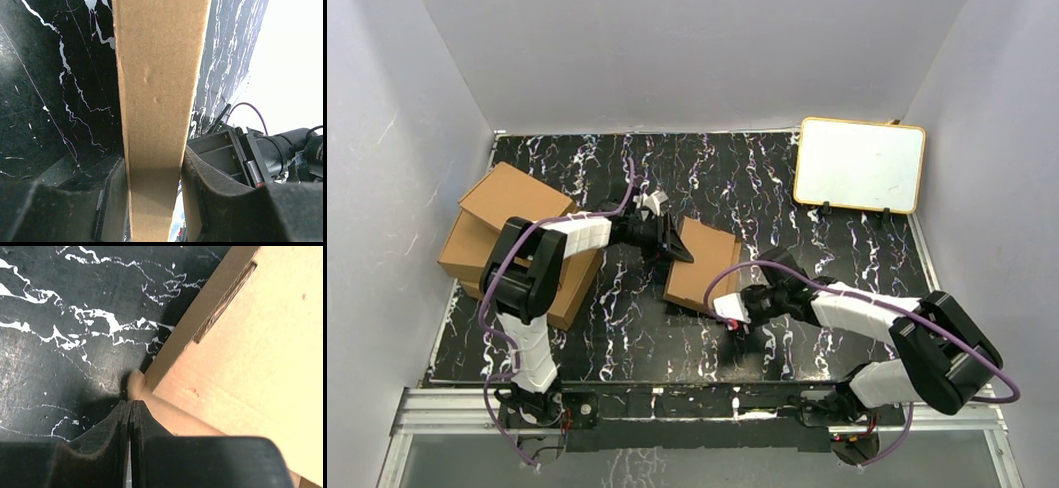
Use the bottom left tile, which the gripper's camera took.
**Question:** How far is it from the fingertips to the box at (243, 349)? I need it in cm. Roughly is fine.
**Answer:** 8cm.

